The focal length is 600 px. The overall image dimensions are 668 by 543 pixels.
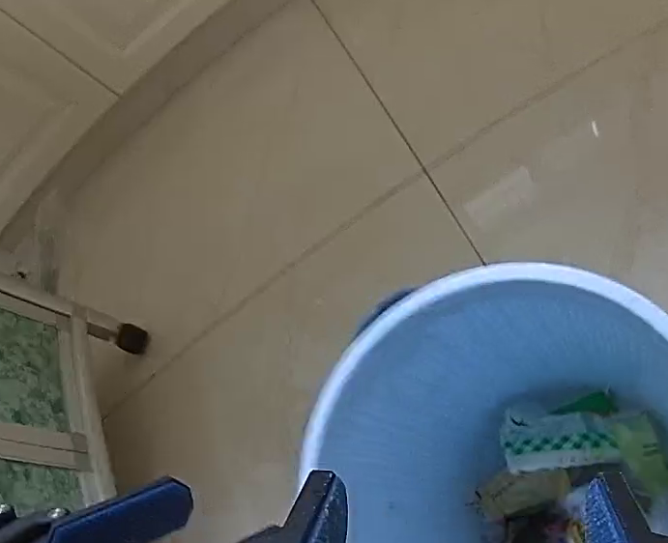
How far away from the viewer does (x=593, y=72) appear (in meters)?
0.579

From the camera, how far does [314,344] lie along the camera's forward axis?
674mm

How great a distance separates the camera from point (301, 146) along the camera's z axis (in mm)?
795

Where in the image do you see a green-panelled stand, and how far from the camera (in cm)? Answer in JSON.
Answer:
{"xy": [12, 409], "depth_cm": 63.6}

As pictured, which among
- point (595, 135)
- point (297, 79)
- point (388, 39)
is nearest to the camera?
point (595, 135)

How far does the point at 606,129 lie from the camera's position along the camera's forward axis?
55.0 cm

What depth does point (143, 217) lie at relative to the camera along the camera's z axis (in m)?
0.926

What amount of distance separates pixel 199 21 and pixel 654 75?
75.0 centimetres

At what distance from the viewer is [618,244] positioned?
504 mm

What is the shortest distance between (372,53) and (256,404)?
1.513 ft

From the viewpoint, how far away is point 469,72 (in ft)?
2.162

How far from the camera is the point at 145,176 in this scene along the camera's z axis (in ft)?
3.167

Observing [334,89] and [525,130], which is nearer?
[525,130]

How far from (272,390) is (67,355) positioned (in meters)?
0.297

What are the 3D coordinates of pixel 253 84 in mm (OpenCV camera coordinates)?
(-133, -291, 901)

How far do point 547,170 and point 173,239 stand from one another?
54.2 centimetres

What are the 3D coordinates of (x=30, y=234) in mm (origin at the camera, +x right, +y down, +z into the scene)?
(-635, -90, 1128)

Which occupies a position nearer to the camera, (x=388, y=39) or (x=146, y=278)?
(x=388, y=39)
